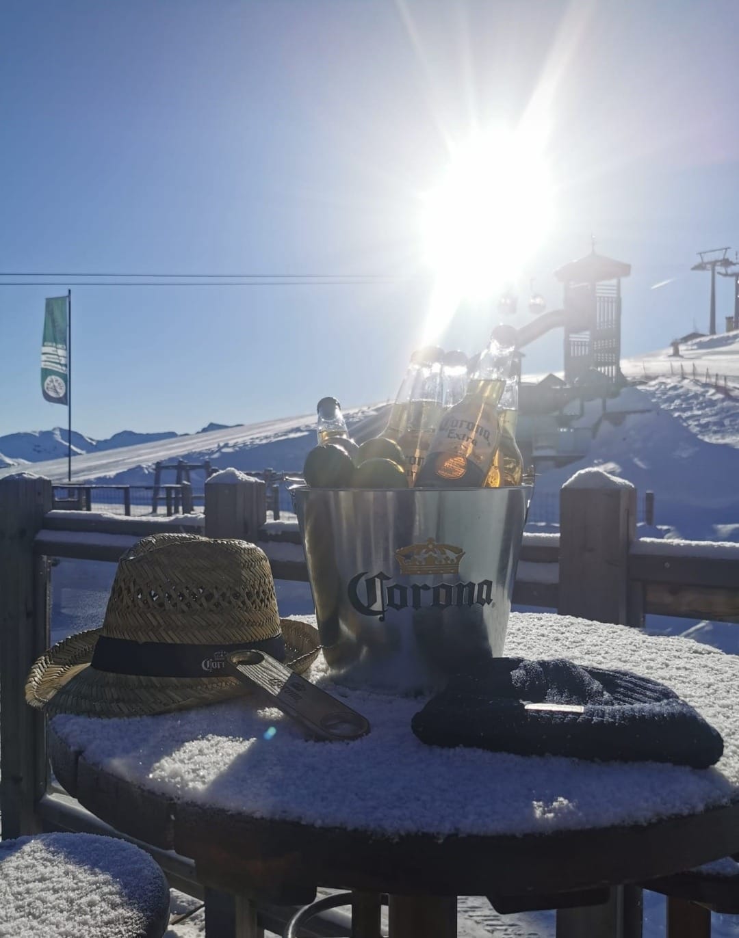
| farther object (the beer bottle seen at (471, 423) | the metal bottle opener seen at (297, 697)) | beer bottle |
| the metal bottle opener seen at (297, 697) real width (centimeters) | 3.4 |
| camera range to the straw hat (centimeters) | 85.1 |
| the beer bottle seen at (471, 423) width (centimeters) | 5.8 |
